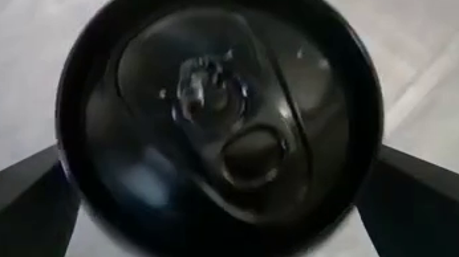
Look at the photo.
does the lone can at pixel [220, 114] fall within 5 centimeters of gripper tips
Yes.
